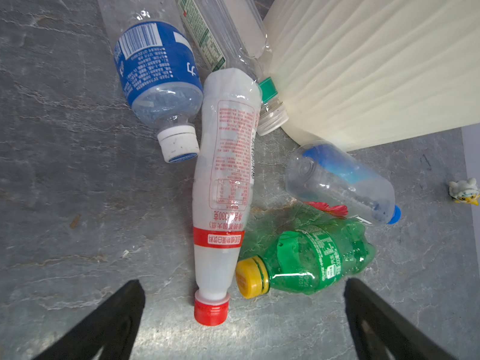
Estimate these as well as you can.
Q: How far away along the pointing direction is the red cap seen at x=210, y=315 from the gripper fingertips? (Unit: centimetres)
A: 4.2 centimetres
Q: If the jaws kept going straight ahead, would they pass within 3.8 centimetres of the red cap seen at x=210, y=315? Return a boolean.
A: False
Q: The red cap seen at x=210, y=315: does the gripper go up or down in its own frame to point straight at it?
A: Down
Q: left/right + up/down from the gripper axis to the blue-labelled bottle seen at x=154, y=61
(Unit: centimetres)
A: 5.8 centimetres left, 9.2 centimetres up
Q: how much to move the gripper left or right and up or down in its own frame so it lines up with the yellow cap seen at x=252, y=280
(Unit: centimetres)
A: 1.2 centimetres right, 6.4 centimetres down
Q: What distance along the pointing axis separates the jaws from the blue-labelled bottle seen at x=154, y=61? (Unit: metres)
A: 0.102 metres
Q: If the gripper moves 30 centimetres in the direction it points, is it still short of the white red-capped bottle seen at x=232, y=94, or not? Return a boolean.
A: False
